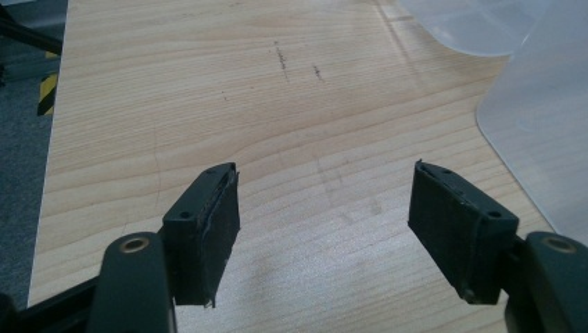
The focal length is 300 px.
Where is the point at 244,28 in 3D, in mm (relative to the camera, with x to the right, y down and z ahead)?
(-38, -107, 233)

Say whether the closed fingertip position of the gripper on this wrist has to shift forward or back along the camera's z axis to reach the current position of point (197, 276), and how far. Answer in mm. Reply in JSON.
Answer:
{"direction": "back", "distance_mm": 41}

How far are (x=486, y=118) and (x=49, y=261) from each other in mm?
250

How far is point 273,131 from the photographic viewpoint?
0.184 metres

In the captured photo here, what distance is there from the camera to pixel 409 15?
24.0 cm

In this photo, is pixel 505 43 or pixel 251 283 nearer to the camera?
pixel 251 283

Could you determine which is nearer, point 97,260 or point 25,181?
point 97,260

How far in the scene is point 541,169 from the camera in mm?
159

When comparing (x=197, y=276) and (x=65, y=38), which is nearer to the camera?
(x=197, y=276)

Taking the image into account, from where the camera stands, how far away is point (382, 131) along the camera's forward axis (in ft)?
0.601

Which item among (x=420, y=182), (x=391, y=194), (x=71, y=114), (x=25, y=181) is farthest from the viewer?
(x=25, y=181)

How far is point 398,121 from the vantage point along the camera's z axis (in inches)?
7.36

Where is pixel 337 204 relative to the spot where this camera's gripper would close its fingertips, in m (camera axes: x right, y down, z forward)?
(0.013, 0.013, 0.047)

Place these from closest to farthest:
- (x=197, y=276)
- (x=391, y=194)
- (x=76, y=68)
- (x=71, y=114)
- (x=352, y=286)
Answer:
(x=197, y=276), (x=352, y=286), (x=391, y=194), (x=71, y=114), (x=76, y=68)

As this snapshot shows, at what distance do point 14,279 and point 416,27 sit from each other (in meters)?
1.063

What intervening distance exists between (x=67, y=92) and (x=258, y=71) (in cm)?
12.9

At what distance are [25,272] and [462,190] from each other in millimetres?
1062

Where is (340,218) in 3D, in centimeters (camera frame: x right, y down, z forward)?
(2.4, 2.7, 15.6)

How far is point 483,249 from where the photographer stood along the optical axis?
7.2cm

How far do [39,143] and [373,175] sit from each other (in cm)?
121.0

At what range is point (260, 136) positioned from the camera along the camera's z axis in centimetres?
18.2

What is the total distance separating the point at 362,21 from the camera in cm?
23.7

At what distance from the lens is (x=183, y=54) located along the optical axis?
219 millimetres

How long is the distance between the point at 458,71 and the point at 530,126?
6.7cm

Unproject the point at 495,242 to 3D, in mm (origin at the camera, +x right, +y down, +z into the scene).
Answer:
(48, 18, 72)

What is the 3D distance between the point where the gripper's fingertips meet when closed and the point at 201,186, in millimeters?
46

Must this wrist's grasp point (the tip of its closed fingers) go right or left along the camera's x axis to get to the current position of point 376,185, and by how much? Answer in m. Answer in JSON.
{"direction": "right", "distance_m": 0.036}
